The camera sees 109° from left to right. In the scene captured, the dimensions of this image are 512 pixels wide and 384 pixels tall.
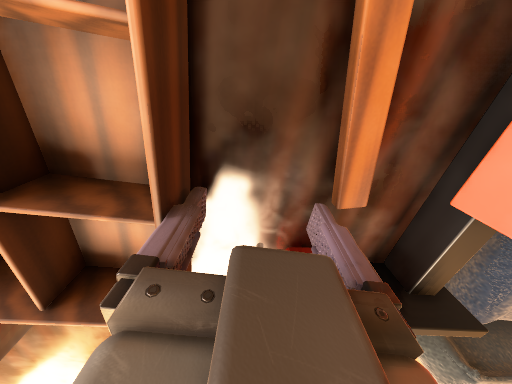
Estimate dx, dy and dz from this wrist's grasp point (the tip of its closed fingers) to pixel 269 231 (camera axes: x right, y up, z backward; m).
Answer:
(0.011, -0.026, -0.032)

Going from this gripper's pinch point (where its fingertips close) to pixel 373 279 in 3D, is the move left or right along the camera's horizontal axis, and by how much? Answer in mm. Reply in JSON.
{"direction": "right", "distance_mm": 55}

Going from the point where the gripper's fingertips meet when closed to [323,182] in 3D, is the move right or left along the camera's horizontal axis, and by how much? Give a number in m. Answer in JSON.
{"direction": "right", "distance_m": 0.058}

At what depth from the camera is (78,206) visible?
0.386 ft

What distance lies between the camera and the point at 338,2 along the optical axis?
0.109 meters

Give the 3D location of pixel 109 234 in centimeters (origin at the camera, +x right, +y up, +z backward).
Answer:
(-14.1, -4.1, -17.8)

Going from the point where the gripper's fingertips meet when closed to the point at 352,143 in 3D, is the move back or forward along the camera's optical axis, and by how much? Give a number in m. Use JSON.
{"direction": "back", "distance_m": 0.039}

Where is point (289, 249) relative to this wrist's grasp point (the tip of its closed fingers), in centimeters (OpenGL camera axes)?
(3.2, -4.6, -3.6)

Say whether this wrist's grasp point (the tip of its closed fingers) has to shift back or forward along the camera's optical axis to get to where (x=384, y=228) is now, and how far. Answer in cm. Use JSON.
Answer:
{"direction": "forward", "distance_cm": 3.6}

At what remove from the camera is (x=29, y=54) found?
0.364ft

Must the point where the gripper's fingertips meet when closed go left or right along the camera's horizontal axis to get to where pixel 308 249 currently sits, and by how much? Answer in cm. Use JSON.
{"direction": "right", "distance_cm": 5.3}

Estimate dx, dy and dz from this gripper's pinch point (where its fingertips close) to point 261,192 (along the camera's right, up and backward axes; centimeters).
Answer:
(0.2, 1.4, -1.0)

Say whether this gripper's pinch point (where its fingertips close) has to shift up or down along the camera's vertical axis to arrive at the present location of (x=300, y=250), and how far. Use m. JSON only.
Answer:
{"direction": "down", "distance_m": 0.046}

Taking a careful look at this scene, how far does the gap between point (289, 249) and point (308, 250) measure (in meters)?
0.020

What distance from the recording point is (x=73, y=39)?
109 millimetres

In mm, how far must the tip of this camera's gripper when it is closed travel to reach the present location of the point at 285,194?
30

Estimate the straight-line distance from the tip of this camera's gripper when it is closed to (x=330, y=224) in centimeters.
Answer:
5.8

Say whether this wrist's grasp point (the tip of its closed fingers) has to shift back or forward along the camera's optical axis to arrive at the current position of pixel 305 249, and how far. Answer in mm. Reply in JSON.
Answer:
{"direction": "forward", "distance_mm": 37}
